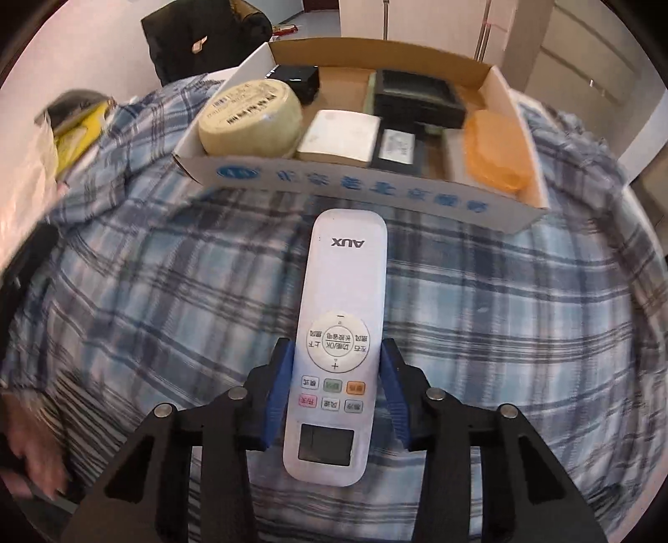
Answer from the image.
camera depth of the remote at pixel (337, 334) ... 11.4 centimetres
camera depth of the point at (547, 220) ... 14.4 centimetres
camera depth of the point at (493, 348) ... 12.1 centimetres
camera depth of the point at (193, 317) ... 13.8 centimetres
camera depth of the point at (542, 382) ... 11.0 centimetres
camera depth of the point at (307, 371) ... 11.1 centimetres
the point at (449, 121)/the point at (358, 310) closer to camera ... the point at (358, 310)
